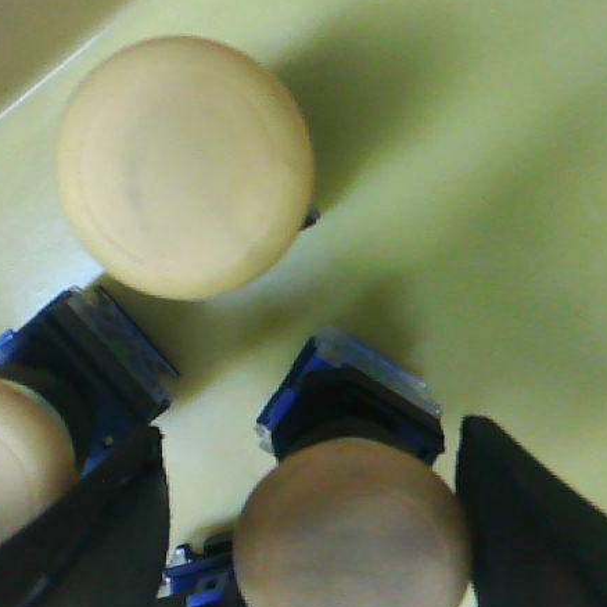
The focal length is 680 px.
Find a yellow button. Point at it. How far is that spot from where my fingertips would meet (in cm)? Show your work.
Where the fingertips would meet: at (326, 476), depth: about 11.7 cm
Yellow button: at (185, 153), depth: about 9.9 cm
Ahead = object depth - fingertip depth = 9.9 - 11.7 = -1.8 cm
Right of the fingertips: about -2.1 cm
Down from the fingertips: about -5.2 cm
Straight-line distance = sqrt(ahead^2 + right^2 + down^2) = sqrt((-1.8)^2 + (-2.1)^2 + (-5.2)^2) = 5.9 cm
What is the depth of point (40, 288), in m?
0.18
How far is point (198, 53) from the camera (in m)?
0.10
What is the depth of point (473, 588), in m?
0.11
